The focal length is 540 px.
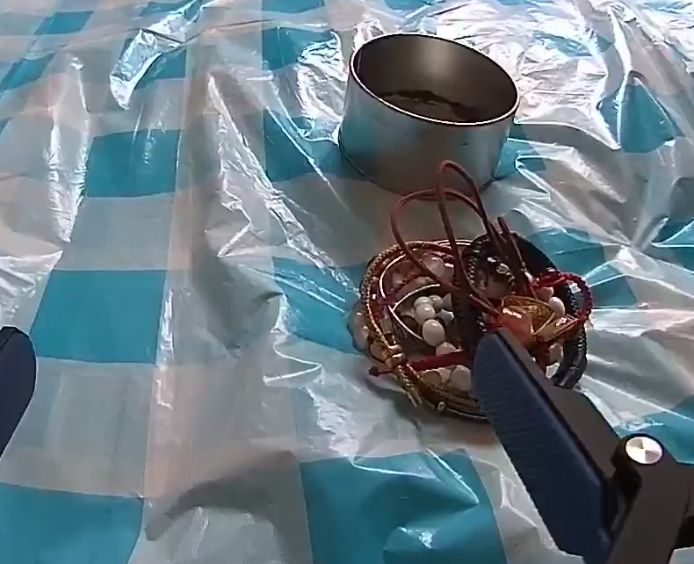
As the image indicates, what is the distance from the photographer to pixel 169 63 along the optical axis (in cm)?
35.2

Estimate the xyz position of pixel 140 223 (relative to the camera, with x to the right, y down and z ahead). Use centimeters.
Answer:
(-10.5, -2.8, 26.2)

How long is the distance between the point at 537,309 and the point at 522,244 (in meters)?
0.040

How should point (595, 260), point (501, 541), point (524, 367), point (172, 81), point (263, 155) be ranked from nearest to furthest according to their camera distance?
1. point (524, 367)
2. point (501, 541)
3. point (595, 260)
4. point (263, 155)
5. point (172, 81)

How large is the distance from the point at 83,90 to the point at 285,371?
257 millimetres

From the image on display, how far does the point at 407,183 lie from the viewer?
0.283 m

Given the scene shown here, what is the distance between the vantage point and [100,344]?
205 millimetres

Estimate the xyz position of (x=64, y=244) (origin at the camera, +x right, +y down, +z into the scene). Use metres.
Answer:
(-0.139, -0.015, 0.243)

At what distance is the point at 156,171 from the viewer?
287 millimetres

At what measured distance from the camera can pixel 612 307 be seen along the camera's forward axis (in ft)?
0.757

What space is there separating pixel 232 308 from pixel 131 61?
0.239 m

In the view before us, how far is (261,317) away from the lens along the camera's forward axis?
0.210m

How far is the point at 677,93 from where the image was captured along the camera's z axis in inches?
13.07

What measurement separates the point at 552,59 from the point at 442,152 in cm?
18.0

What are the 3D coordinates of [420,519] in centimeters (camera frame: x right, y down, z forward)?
(2.4, 7.3, 15.4)

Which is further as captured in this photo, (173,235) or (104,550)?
(173,235)

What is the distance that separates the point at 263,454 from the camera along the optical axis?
164 mm

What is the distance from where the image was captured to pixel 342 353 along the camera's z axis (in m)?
0.202

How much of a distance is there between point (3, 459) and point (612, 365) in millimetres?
241

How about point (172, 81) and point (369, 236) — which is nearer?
point (369, 236)

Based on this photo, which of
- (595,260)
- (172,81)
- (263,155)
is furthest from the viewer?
(172,81)

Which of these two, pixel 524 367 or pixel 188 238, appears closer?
pixel 524 367

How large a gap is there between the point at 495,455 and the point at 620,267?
0.423ft
